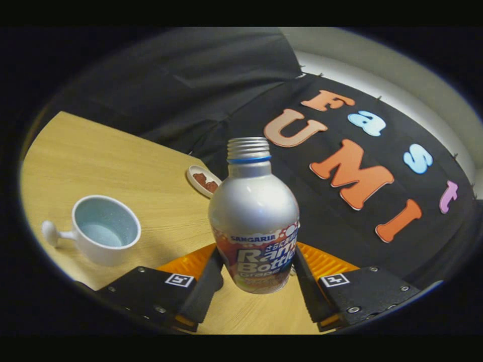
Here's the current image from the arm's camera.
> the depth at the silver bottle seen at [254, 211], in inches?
Somewhere near 3.6 inches.
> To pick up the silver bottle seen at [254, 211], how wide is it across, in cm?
Maybe 5.8 centimetres.
